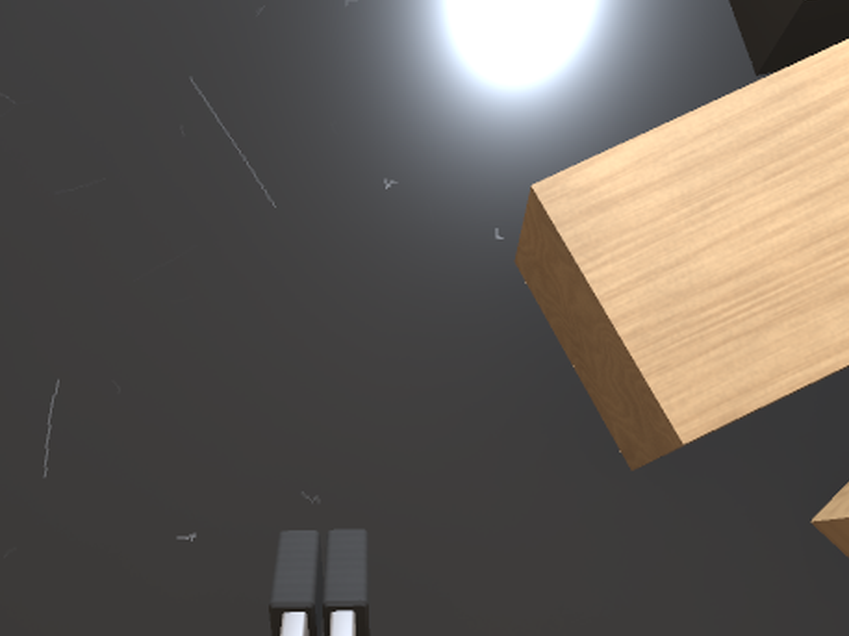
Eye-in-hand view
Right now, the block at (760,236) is 3.5 in from the gripper tips.
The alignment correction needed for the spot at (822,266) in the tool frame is 3.2 in right and 1.6 in up.
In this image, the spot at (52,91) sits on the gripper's left.
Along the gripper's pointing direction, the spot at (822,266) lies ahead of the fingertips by 0.9 in.
